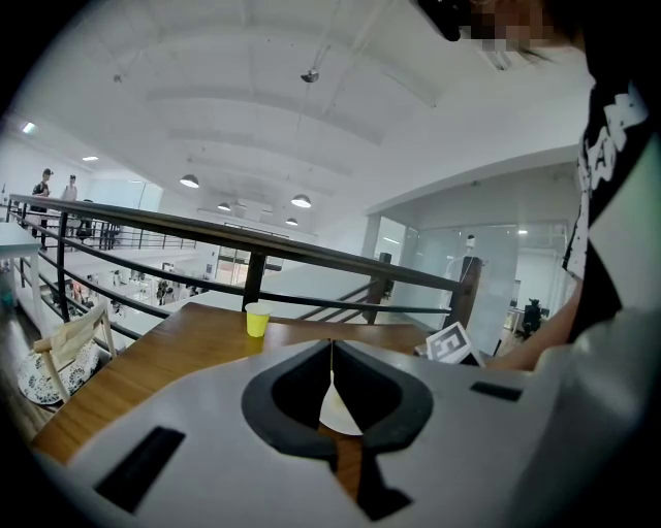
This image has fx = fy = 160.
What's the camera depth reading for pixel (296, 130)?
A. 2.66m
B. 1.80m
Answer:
A. 2.66m
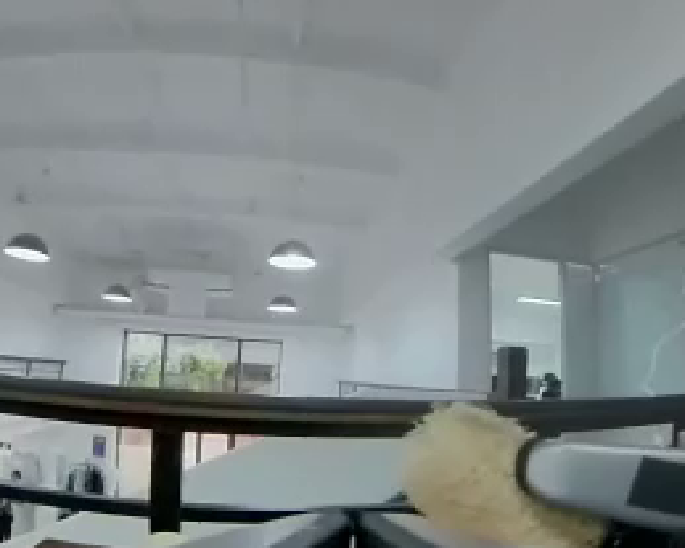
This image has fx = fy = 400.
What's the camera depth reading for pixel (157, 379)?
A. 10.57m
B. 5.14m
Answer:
B. 5.14m
